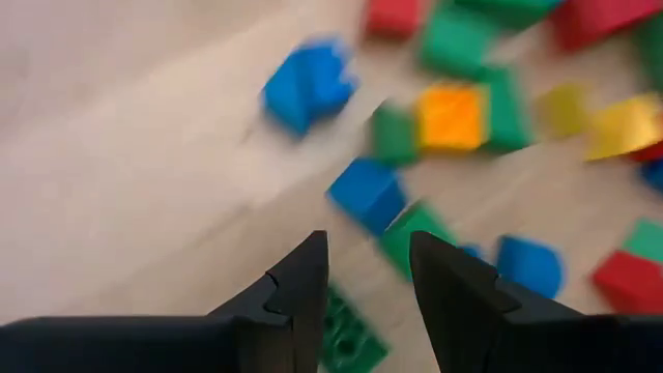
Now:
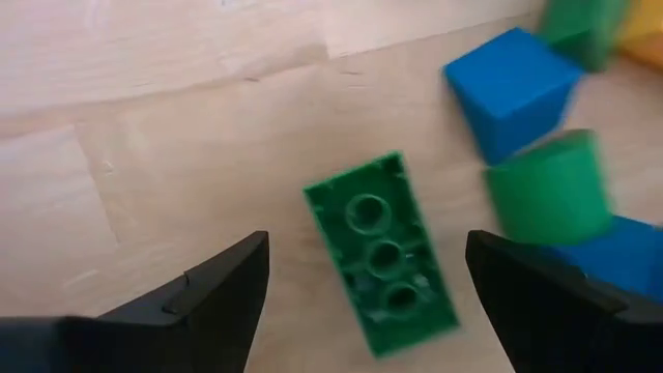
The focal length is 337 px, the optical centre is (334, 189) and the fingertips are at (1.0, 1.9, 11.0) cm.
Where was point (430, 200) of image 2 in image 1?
[346, 275]
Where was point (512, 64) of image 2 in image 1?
[361, 179]
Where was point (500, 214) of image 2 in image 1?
[398, 265]
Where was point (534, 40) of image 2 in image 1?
[370, 161]
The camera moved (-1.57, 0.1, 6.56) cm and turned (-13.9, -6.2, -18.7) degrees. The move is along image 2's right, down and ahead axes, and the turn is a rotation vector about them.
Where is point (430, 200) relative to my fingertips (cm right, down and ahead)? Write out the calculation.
In image 1: (346, 275)
Lens distortion: small
Without the rotation = (346, 275) rotated by (13.9, 6.2, 18.7) degrees = (367, 198)
Parallax in x = 367 - 430 = -63 px
Pixels from centre = 367 - 334 = 33 px
Depth = (focal length · move right - pixels from centre · move ahead) / parallax = (337 · (-1.57) - 33 · 6.56) / (-63) = (-529.09 - 216.48) / (-63) = -745.57 / (-63) = 11.8 cm
Right of the camera = (x - centre x) · depth / focal length = (430 - 334) · 11.8 / 337 = 3.4 cm
Down from the camera = (y - centre y) · depth / focal length = (200 - 189) · 11.8 / 337 = 0.4 cm
From the fingertips = (right, down, depth) - fingertips = (3.4, 0.4, 11.8) - (1.0, 1.9, 11.0) = (2.4, -1.5, 0.8) cm
If I closed now, would that point be between the fingertips? maybe
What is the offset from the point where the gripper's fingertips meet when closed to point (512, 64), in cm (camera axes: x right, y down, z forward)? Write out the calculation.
In image 1: (361, 179)
Lens distortion: small
Without the rotation = (361, 179) rotated by (13.9, 6.2, 18.7) degrees = (415, 112)
Parallax in x = 415 - 512 = -97 px
Pixels from centre = 415 - 334 = 81 px
Depth = (focal length · move right - pixels from centre · move ahead) / parallax = (337 · (-1.57) - 81 · 6.56) / (-97) = (-529.09 - 531.36) / (-97) = -1060.45 / (-97) = 10.9 cm
Right of the camera = (x - centre x) · depth / focal length = (512 - 334) · 10.9 / 337 = 5.8 cm
Down from the camera = (y - centre y) · depth / focal length = (64 - 189) · 10.9 / 337 = -4.0 cm
From the fingertips = (right, down, depth) - fingertips = (5.8, -4.0, 10.9) - (1.0, 1.9, 11.0) = (4.8, -5.9, -0.1) cm
If I closed now, would that point be between the fingertips? no
